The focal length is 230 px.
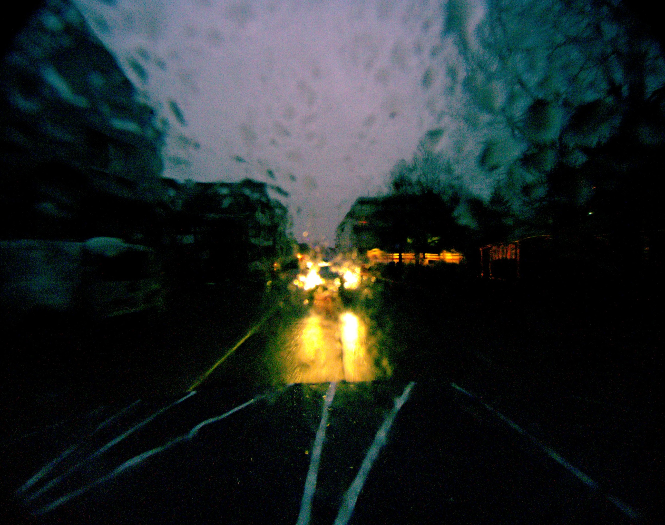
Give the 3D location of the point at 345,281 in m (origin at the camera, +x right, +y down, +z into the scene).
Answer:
(0.47, 0.67, 9.64)

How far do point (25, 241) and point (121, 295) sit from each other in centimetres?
527

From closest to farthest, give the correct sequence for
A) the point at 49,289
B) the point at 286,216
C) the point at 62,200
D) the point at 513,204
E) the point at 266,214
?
the point at 49,289 → the point at 62,200 → the point at 513,204 → the point at 266,214 → the point at 286,216

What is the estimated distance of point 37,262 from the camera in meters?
3.66

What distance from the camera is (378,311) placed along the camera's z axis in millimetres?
7440

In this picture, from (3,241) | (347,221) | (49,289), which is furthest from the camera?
(347,221)

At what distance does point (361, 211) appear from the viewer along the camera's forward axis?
43290mm

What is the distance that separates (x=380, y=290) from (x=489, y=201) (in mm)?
13891

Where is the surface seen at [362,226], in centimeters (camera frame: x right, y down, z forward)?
(542, -730, 4433)

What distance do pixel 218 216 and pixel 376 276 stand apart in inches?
561

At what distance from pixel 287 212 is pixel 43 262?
30.5 metres

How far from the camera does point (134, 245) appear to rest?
9.15m

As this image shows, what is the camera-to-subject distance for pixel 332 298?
376 inches

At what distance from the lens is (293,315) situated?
7.27m

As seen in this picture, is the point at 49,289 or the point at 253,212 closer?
the point at 49,289

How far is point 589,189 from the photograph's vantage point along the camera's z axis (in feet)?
17.6

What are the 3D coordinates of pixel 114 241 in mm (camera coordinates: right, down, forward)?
(-7896, -841, 8407)

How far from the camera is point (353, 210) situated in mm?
43439

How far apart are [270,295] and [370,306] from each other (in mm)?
5228

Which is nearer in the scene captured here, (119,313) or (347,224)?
(119,313)

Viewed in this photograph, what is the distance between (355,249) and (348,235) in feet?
28.6

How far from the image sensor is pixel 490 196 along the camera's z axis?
1947cm

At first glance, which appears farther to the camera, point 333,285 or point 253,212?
point 253,212
